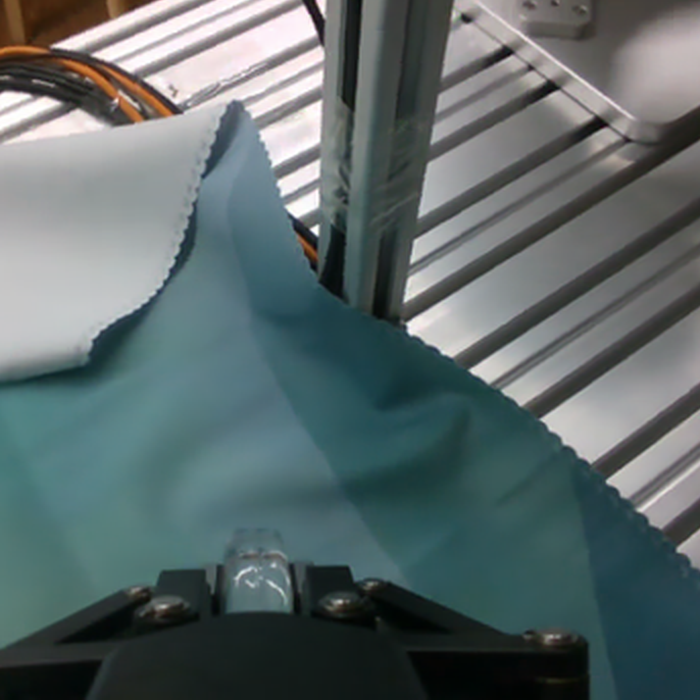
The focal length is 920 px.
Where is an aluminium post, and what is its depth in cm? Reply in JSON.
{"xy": [384, 131], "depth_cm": 32.1}
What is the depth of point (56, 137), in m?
0.511
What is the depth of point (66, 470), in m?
0.428
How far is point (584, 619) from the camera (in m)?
0.385
